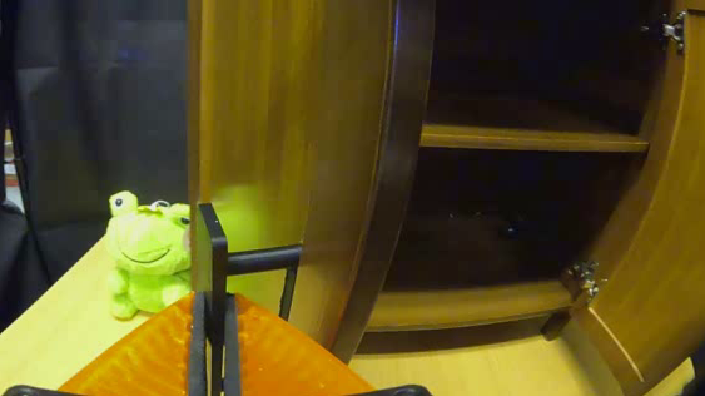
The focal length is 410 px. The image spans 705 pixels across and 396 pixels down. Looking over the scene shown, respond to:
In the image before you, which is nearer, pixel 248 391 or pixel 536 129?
pixel 248 391

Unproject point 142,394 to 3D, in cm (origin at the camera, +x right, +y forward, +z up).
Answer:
(-4.4, 7.9, -5.9)

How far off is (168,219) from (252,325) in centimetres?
39.8

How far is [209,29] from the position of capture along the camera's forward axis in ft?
0.891

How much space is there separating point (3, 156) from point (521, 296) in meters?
0.869

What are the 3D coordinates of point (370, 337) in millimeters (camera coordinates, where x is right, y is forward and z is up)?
(38, 534, -219)

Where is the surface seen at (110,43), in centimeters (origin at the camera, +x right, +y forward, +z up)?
(-41.8, 56.1, 30.5)

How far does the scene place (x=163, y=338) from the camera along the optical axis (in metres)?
0.107

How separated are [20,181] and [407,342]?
0.731 metres

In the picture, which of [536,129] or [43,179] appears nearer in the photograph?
[536,129]

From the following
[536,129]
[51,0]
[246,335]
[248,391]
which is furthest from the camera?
[51,0]

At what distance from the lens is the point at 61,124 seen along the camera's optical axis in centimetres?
56.9

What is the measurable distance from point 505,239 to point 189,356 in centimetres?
57.4

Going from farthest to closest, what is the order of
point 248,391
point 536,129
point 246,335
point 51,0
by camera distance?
point 51,0
point 536,129
point 246,335
point 248,391

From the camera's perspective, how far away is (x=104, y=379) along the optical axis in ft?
0.266

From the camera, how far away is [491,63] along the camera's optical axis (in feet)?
2.053

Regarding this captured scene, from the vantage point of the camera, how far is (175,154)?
70.4 cm

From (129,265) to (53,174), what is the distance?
345 millimetres

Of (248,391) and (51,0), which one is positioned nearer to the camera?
(248,391)

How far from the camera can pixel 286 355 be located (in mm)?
109

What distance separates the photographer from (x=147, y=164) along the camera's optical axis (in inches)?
27.38

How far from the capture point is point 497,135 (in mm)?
323
